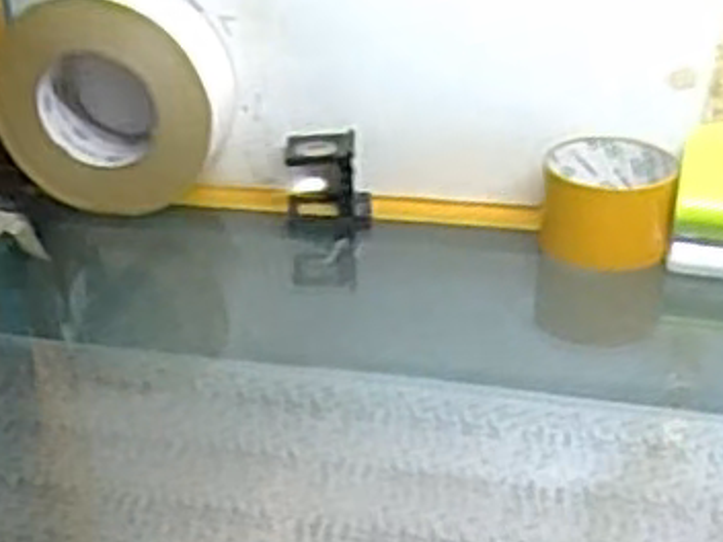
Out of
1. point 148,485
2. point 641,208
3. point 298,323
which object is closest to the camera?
point 148,485

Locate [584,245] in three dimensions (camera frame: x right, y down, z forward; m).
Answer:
(0.141, -0.016, 0.743)

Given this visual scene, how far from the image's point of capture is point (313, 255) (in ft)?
2.677

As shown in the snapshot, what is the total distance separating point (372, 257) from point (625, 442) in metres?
0.303

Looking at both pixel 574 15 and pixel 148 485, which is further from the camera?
pixel 574 15

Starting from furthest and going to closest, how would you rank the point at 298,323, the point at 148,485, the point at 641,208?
the point at 298,323
the point at 641,208
the point at 148,485

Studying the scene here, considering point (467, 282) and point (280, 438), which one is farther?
point (467, 282)

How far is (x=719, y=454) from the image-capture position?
0.555 meters

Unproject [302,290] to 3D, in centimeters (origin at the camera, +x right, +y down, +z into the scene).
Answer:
(-4.0, 1.4, 82.4)

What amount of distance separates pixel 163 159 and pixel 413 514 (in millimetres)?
348

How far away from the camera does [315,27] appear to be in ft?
2.583

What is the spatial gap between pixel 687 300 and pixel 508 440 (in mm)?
238

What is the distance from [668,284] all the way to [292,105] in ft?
0.902

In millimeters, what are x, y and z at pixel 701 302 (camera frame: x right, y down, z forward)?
(218, 20, 747)

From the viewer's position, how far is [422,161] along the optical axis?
0.812m

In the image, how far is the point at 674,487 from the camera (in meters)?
0.531

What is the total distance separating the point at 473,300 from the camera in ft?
2.732

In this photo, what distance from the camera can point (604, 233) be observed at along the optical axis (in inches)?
29.02

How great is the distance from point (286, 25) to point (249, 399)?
11.47 inches

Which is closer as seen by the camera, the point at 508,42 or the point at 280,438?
the point at 280,438

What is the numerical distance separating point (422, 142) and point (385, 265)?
0.292ft

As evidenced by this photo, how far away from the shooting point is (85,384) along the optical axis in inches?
24.17

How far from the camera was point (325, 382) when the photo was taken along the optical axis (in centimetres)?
61.7
